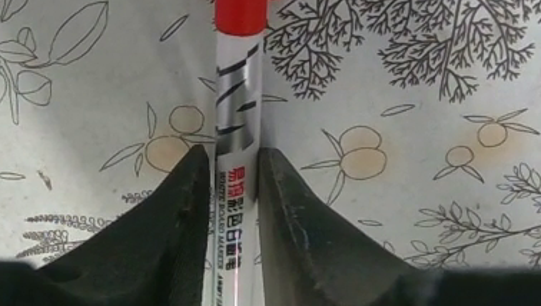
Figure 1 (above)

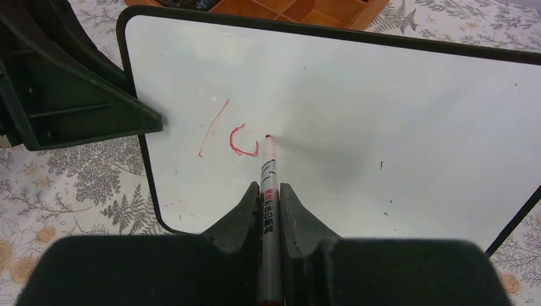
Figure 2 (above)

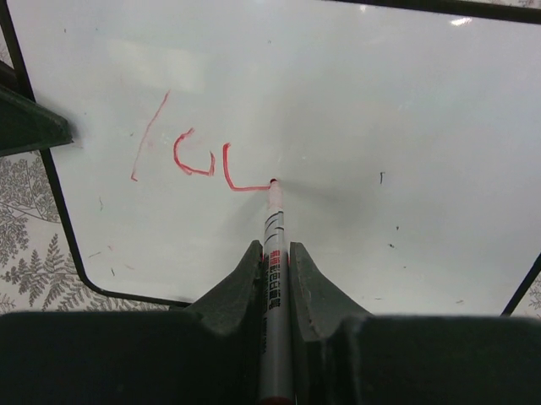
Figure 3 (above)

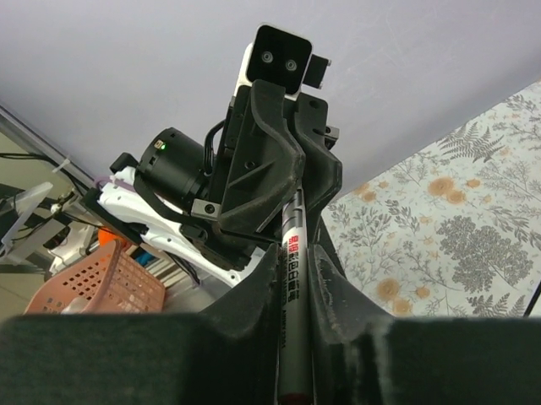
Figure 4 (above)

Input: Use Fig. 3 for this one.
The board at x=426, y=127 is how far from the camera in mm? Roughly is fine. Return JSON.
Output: {"result_mm": 174}
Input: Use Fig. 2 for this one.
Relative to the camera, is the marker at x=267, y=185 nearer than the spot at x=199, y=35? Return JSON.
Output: {"result": true}
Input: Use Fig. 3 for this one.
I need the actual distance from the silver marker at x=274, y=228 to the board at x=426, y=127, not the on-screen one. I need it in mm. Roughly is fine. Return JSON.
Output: {"result_mm": 89}
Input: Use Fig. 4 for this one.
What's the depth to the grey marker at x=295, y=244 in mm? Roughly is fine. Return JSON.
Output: {"result_mm": 131}
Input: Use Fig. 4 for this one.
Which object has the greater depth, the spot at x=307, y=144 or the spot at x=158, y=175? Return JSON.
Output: {"result": "spot at x=158, y=175"}
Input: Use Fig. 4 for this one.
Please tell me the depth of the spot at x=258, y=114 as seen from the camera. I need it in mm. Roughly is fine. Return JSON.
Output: {"result_mm": 207}
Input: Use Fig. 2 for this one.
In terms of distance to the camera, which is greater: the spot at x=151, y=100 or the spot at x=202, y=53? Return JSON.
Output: {"result": "spot at x=151, y=100"}
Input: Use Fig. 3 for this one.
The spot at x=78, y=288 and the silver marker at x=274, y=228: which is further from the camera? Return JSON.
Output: {"result": "spot at x=78, y=288"}
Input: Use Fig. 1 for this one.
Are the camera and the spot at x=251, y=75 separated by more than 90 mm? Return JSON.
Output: {"result": true}
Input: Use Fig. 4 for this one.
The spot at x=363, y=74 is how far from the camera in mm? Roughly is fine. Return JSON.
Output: {"result_mm": 677}
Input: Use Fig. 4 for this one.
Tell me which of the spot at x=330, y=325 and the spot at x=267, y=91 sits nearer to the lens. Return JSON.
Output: {"result": "spot at x=330, y=325"}
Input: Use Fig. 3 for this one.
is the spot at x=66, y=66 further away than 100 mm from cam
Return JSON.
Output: {"result": true}
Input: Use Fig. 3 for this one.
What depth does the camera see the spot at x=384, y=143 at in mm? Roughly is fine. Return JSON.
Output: {"result_mm": 182}
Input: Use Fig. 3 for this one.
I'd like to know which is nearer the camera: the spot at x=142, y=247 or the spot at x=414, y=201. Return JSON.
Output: {"result": "spot at x=414, y=201"}
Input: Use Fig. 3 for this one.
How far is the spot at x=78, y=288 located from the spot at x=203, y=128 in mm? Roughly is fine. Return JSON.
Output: {"result_mm": 199}
